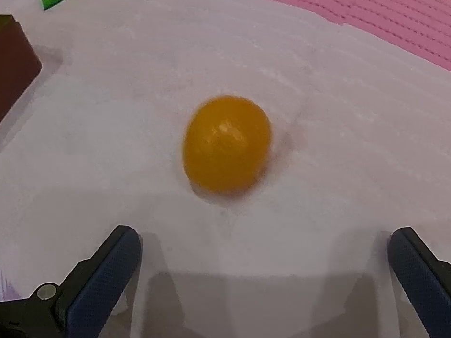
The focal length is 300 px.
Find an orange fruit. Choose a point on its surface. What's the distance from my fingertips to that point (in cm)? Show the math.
Where the fingertips would meet: at (266, 223), depth ≈ 12.9 cm
Orange fruit: at (226, 141), depth ≈ 10.5 cm
Forward = object depth − fingertip depth = 10.5 − 12.9 = -2.4 cm
Right of the fingertips ≈ -1.4 cm
Down from the fingertips ≈ -3.7 cm
Total distance = √(forward² + right² + down²) = √((-2.4)² + (-1.4)² + (-3.7)²) = 4.6 cm
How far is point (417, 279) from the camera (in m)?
0.080
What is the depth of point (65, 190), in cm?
12.2
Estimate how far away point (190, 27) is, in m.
0.194
